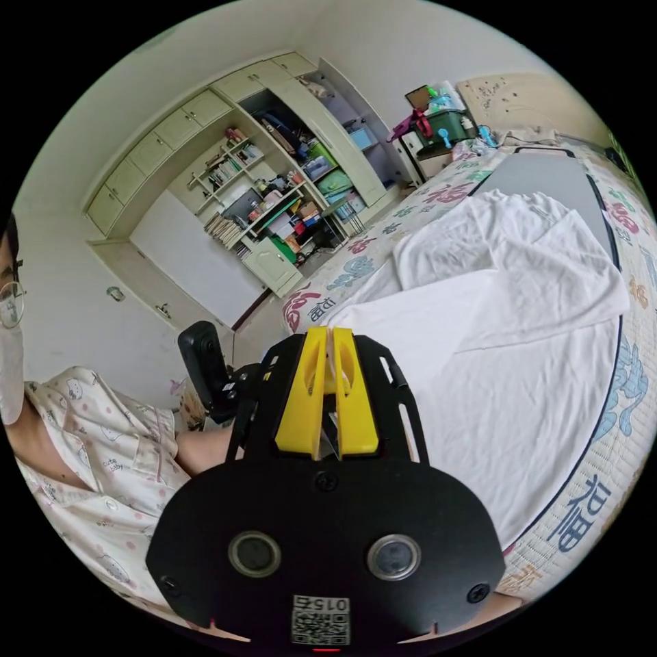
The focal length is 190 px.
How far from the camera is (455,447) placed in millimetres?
168

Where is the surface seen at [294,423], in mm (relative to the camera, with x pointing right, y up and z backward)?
(-13, -33, -67)

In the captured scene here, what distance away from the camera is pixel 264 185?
205.9 centimetres

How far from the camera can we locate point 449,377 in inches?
8.88

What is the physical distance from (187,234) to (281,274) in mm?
1624

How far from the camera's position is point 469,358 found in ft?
0.720

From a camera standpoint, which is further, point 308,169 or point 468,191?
point 308,169

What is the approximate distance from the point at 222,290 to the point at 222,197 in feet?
4.565

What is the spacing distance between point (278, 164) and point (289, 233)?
0.996 metres

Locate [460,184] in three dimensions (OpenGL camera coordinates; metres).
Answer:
(0.568, 0.648, -0.567)

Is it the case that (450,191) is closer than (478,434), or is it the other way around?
(478,434)

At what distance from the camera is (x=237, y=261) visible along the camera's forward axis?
101.94 inches

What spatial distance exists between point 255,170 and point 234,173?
0.311 meters

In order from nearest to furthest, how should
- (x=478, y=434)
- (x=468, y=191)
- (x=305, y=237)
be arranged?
(x=478, y=434), (x=468, y=191), (x=305, y=237)

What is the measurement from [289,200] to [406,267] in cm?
236.9

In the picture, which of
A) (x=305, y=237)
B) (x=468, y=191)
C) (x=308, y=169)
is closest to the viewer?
(x=468, y=191)

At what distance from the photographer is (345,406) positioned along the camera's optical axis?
0.237 ft

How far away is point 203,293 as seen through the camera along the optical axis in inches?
102.83

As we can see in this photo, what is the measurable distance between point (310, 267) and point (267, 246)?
25.51 inches

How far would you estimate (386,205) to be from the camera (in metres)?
2.361

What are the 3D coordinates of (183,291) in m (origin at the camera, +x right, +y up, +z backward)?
(-2.261, 0.663, -2.468)

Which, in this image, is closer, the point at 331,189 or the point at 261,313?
the point at 331,189

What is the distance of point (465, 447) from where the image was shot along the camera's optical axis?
0.528 ft
